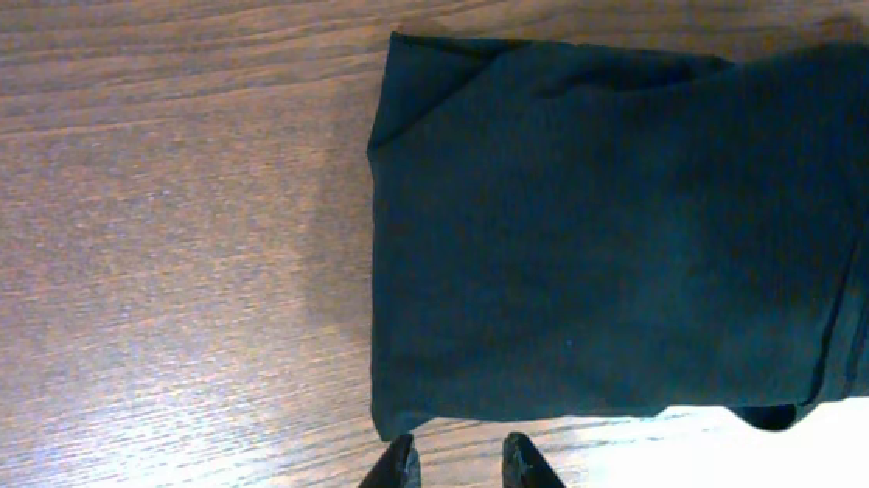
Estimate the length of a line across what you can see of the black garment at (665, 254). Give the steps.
Physical size ~ 12.0 cm
Endpoints: (665, 53), (665, 406)
Apparent size = 406 - 53 = 353 px
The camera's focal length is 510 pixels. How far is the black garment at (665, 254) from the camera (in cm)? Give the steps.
Distance from the camera = focal length * physical size / apparent size = 510 * 12.0 / 353 = 17.3 cm
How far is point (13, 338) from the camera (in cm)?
19.0
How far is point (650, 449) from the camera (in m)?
0.231
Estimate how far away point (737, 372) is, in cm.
17.3
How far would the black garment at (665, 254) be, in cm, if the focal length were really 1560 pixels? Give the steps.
Distance from the camera = focal length * physical size / apparent size = 1560 * 12.0 / 353 = 53.0 cm
